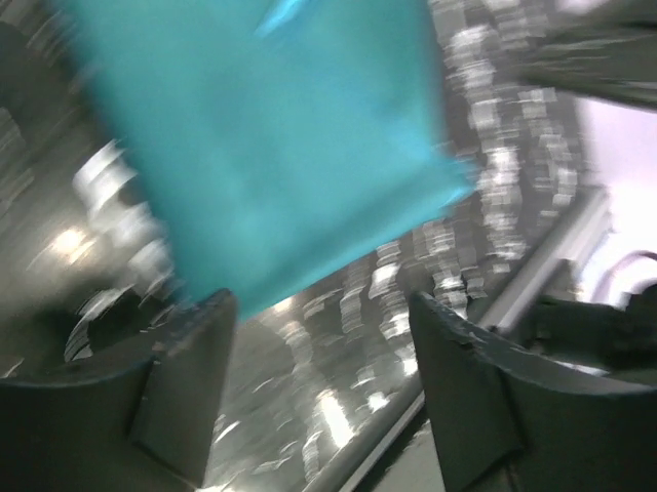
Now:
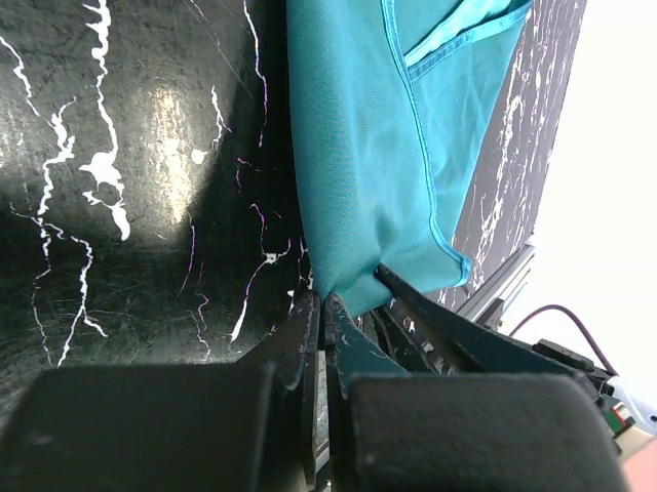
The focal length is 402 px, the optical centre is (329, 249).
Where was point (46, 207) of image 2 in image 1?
out of view
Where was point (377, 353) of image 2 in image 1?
on the gripper
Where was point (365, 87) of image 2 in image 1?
[158, 87]
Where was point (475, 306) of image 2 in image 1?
[522, 278]
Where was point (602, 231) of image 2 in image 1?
out of view
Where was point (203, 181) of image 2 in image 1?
out of view
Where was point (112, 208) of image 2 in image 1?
out of view
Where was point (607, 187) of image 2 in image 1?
out of view
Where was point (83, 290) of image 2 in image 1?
out of view
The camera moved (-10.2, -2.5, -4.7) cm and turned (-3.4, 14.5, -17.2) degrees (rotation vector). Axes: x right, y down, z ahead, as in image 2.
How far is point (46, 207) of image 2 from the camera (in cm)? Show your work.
Match in image 1: out of view, so can't triangulate
Depth ≈ 10.3 cm
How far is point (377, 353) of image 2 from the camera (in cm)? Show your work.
Match in image 1: it moves with the camera, so can't triangulate
Depth ≈ 9.1 cm
